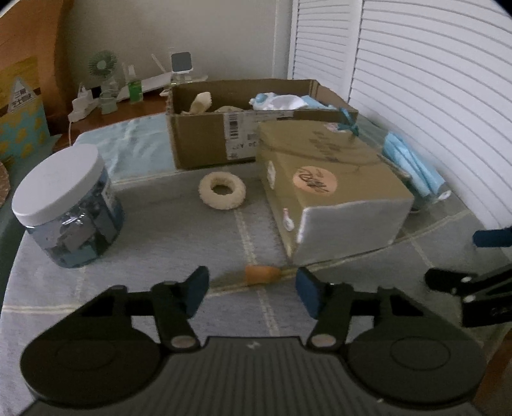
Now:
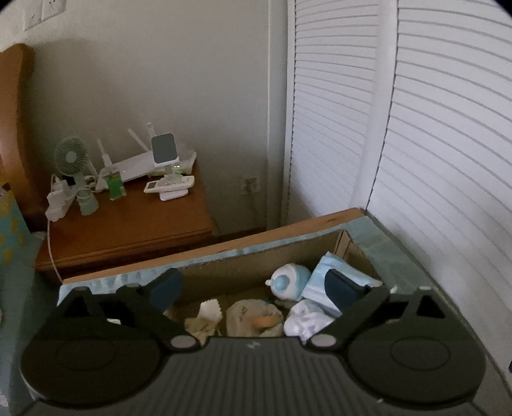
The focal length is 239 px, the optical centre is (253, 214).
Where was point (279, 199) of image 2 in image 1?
hidden
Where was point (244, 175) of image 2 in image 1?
hidden
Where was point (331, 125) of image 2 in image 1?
[323, 51]
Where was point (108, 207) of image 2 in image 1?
[126, 112]
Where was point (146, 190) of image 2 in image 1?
[161, 94]
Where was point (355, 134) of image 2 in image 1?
[340, 54]
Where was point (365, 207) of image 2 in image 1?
[347, 102]
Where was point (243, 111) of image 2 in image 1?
[251, 47]
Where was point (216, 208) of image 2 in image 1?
hidden
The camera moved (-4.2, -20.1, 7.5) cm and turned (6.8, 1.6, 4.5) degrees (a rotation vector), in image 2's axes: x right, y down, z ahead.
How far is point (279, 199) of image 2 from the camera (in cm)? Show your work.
In image 1: hidden, so can't triangulate
Depth by eye ≈ 99.6 cm
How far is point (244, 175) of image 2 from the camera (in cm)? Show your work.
In image 1: hidden, so can't triangulate
Depth by eye ≈ 91.0 cm
